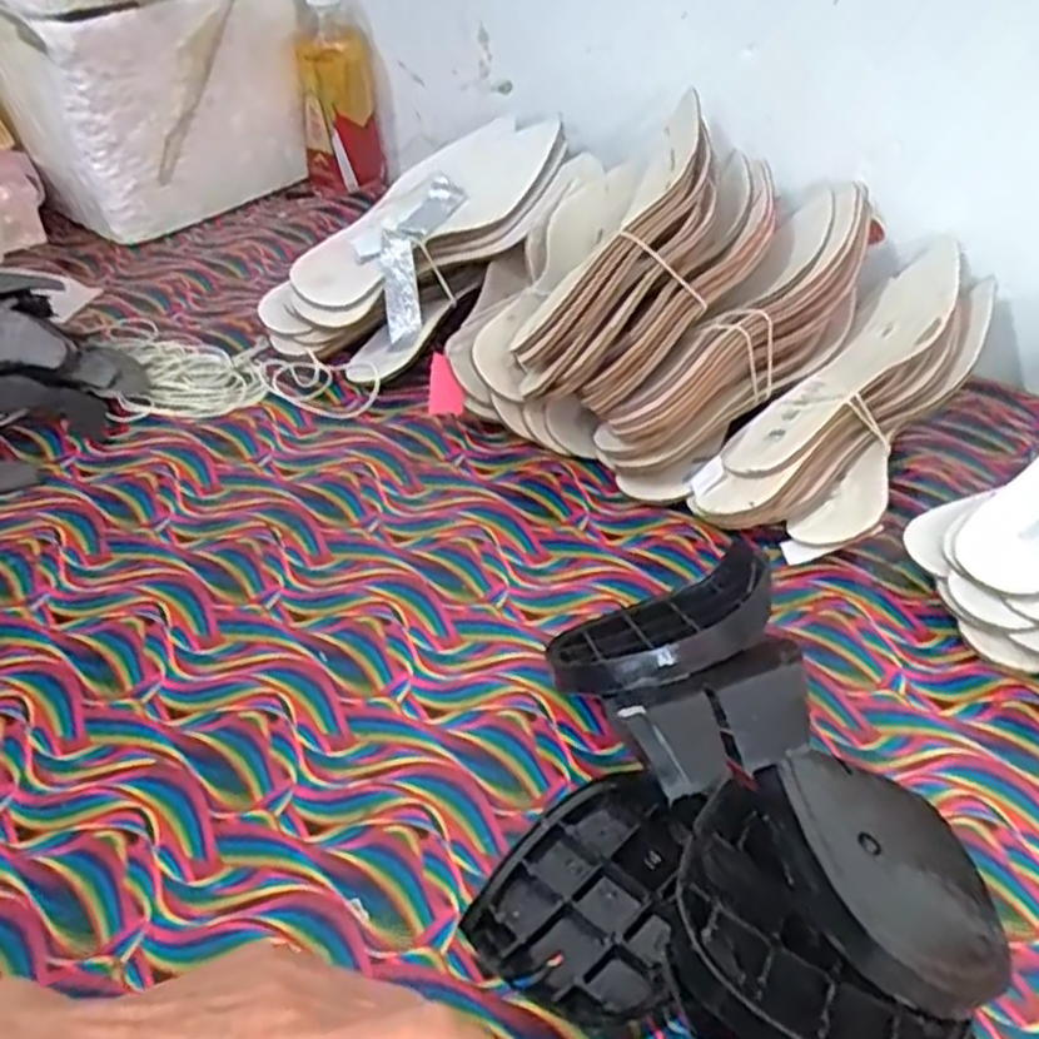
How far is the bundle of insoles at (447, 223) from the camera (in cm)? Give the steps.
Edge pixels: (263, 327), (565, 139)
Physical span ≈ 27.8 cm
Apparent span = √((565 − 263)² + (327 − 139)²) = 356 px
Focal length ≈ 900 px
Depth = focal length × physical span ÷ apparent span = 900 × 27.8 ÷ 356 = 70.3 cm
